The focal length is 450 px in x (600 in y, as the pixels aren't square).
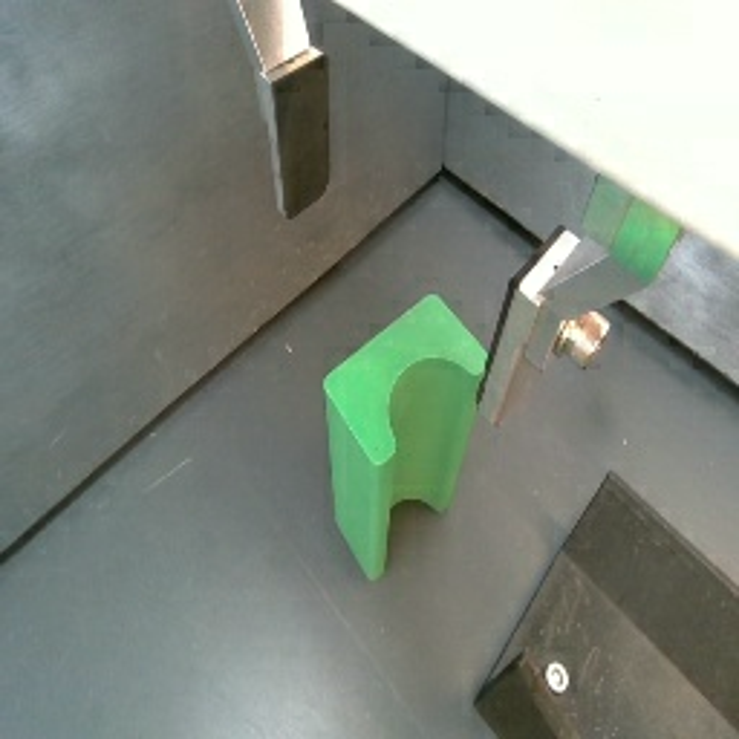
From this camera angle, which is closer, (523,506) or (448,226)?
(523,506)

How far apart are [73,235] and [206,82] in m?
0.106

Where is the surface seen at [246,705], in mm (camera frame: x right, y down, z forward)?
(-55, 120, 215)

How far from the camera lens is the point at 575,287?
10.3 cm

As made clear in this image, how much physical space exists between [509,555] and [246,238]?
8.60 inches

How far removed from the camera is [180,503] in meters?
0.260

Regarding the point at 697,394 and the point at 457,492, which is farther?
the point at 697,394

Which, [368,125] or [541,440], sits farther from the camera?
[368,125]

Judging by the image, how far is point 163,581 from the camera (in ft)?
0.789

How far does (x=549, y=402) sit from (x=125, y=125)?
28.8cm

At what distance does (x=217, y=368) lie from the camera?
30.2 cm

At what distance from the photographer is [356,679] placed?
8.65 inches

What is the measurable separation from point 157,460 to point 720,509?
1.088ft

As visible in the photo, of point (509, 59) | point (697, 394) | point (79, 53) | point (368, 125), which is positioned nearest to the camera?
point (509, 59)

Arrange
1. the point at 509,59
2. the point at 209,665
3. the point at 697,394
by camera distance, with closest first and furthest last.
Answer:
the point at 509,59
the point at 209,665
the point at 697,394

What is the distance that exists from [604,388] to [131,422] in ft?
0.984

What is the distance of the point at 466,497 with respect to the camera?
0.262 meters

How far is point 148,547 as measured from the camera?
24.9 centimetres

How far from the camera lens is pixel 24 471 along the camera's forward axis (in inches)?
9.59

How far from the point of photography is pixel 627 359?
0.306 meters

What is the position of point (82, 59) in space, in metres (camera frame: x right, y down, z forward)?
(-0.154, -0.130, 0.247)

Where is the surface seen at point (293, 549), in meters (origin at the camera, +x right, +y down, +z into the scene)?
(-0.037, 0.073, 0.248)

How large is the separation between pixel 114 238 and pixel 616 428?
1.036 ft
